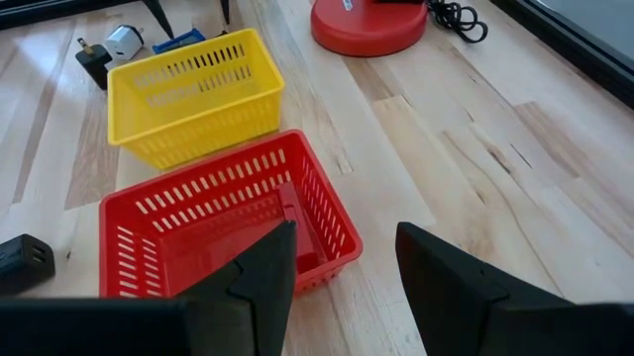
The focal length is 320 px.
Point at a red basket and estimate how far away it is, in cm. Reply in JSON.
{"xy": [223, 222], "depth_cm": 26.9}
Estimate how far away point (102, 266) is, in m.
0.193
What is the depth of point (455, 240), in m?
0.245
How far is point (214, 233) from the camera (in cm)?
26.4
